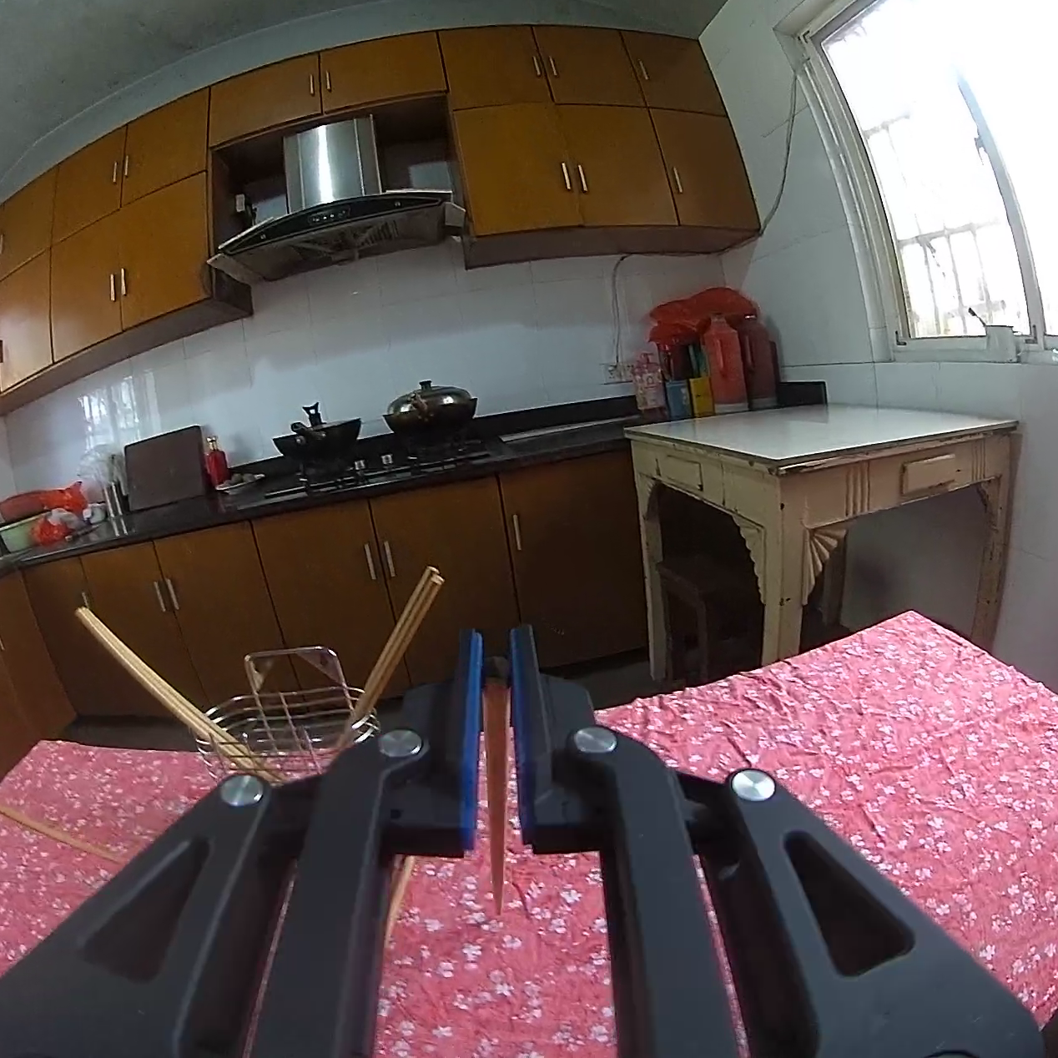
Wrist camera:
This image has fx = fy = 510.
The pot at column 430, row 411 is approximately 158 mm in width.
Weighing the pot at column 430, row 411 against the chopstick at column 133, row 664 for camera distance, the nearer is the chopstick.
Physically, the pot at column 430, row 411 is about 251 mm in length.
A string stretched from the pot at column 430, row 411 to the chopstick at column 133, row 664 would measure 1346 mm.
